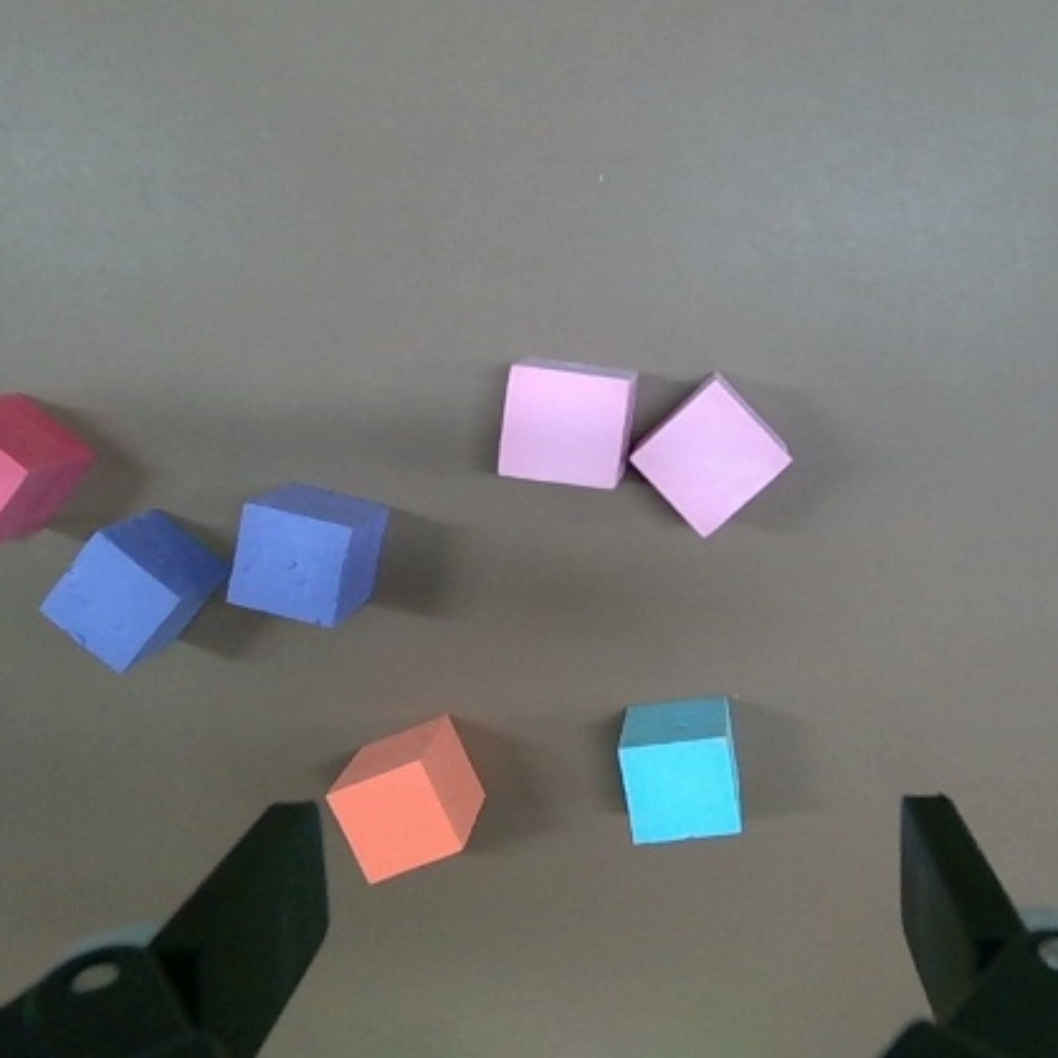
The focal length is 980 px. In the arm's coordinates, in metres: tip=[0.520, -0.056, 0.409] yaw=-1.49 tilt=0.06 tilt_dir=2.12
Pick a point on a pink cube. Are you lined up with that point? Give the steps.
Pink cube: pixel (715, 451)
Spot straight below the gripper: (688, 472)
Offset right in the picture ≈ 0.014 m
Offset up in the picture ≈ 0.011 m
Picture right, in the arm's axes = (cos(yaw), sin(yaw)) = (cos(-1.49), sin(-1.49)) = (0.081, -0.997)
Picture up, in the arm's axes = (-sin(yaw), cos(yaw)) = (0.997, 0.081)
Move = offset right * picture right + offset up * picture up = 0.014 * (0.081, -0.997) + 0.011 * (0.997, 0.081) = (0.012, -0.013) m
New position = tip + move = (0.520, -0.056) + (0.012, -0.013) = (0.532, -0.069) m
Distance to move = sqrt(0.012^2 + (-0.013)^2) = 0.018 m
Lined up (within 0.02 m)? 0.018 < 0.02, so yes
